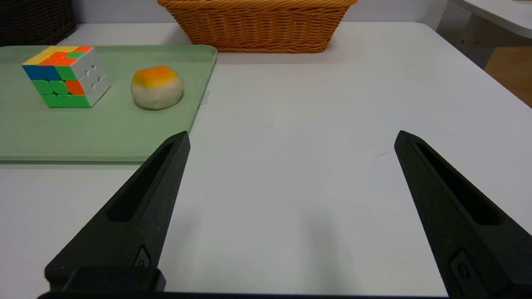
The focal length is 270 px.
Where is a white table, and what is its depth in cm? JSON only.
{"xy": [315, 124], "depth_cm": 31.0}
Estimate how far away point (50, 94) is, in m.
0.32
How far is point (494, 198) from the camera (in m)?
0.23
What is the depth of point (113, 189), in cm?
24.0
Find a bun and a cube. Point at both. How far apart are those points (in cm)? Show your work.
Bun: at (157, 87), depth ≈ 31.1 cm
Cube: at (66, 75), depth ≈ 30.1 cm
Gap in the image plane ≈ 9.9 cm
Depth gap = 31.1 − 30.1 = 1.0 cm
Distance = √(gap in the image plane² + depth gap²) = √(9.9² + 1.0²) = 10.0 cm
